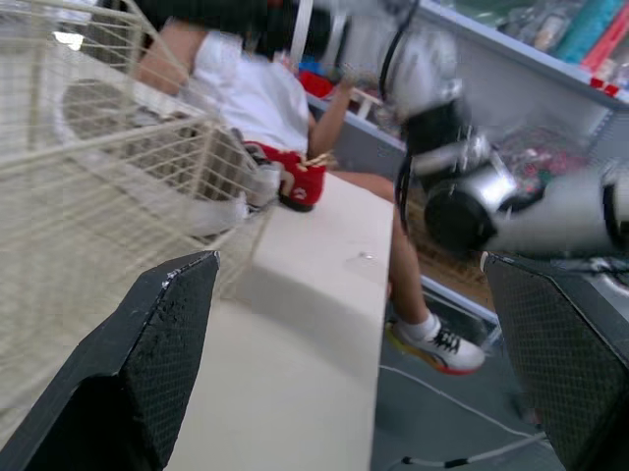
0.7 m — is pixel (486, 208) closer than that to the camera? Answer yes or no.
yes

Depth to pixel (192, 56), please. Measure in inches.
37.4 in

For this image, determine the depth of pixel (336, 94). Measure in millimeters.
1135 mm

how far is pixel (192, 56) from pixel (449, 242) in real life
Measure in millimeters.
866 mm

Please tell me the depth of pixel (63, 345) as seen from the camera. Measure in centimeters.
24.6 cm

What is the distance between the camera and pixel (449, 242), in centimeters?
34.3 cm

